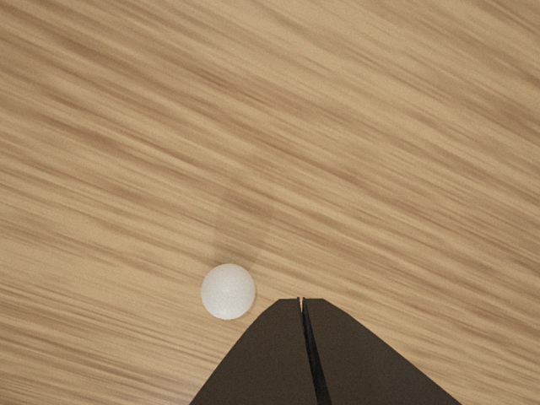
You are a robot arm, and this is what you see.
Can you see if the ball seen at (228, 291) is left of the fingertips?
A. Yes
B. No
A.
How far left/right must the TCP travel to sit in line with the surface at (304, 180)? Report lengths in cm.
1.7 centimeters to the right
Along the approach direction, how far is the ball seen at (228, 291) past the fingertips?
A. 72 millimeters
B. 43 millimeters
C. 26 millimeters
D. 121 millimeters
D.
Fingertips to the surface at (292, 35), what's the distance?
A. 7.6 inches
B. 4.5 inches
A.
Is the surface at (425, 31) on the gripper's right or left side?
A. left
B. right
B.
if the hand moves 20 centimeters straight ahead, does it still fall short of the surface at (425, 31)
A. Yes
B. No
B.
